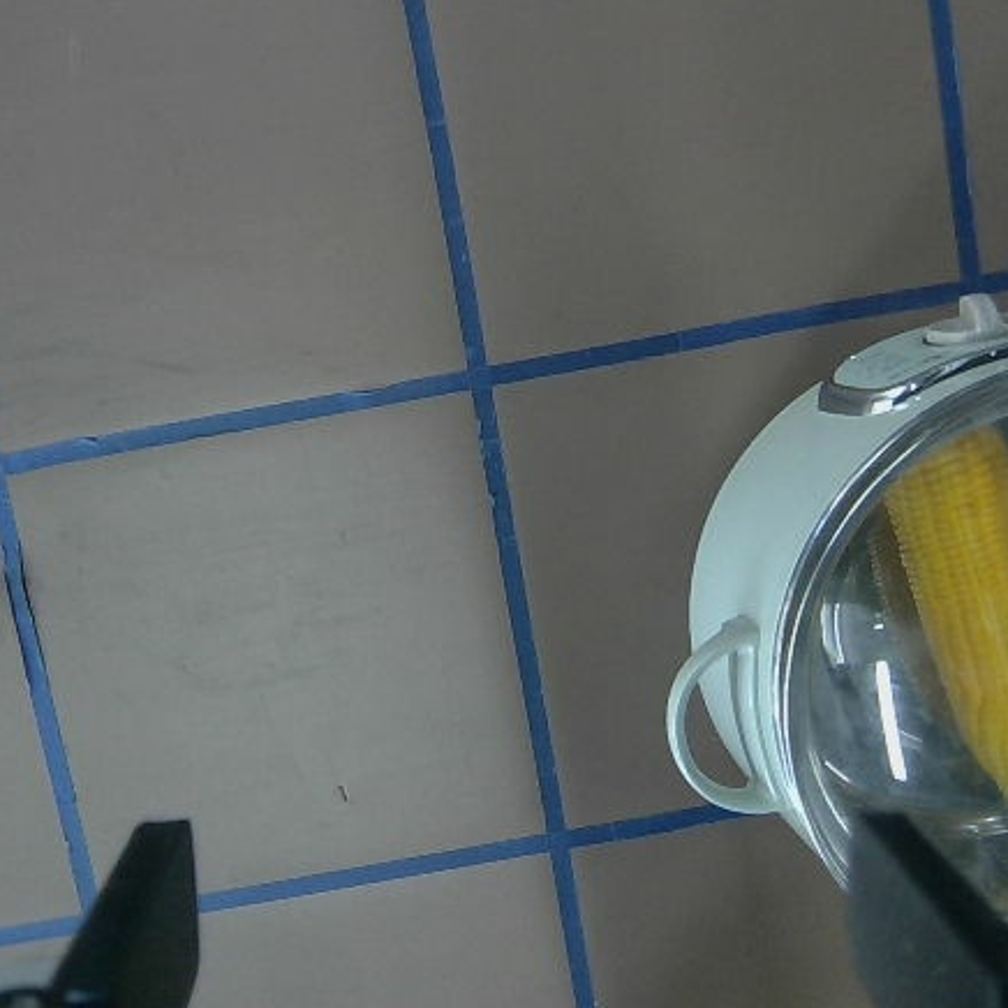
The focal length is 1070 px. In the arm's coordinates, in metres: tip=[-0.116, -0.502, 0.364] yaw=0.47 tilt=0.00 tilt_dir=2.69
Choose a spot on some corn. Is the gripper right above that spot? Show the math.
Corn: pixel (969, 558)
Where the gripper would land: (457, 498)
Error right in the picture ≈ 0.206 m
Error up in the picture ≈ -0.014 m
Picture right, in the arm's axes = (cos(yaw), sin(yaw)) = (cos(0.47), sin(0.47)) = (0.892, 0.453)
Picture up, in the arm's axes = (-sin(yaw), cos(yaw)) = (-0.453, 0.892)
Move = error right * picture right + error up * picture up = 0.206 * (0.892, 0.453) + (-0.014) * (-0.453, 0.892) = (0.190, 0.081) m
New position = tip + move = (-0.116, -0.502) + (0.190, 0.081) = (0.074, -0.421) m
Length of the move = sqrt(0.190^2 + 0.081^2) = 0.207 m
Lined up (within 0.02 m)? 0.207 >= 0.02, so no
